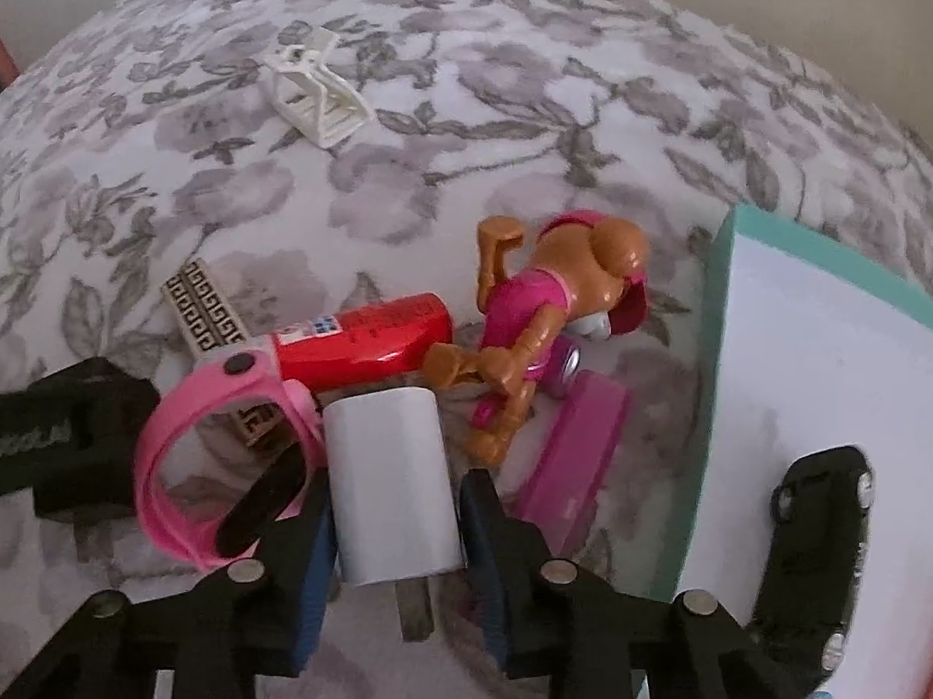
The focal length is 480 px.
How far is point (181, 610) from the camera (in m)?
0.069
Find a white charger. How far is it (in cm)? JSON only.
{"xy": [393, 507], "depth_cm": 9.2}
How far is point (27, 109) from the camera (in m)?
0.355
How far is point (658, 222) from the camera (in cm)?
16.1
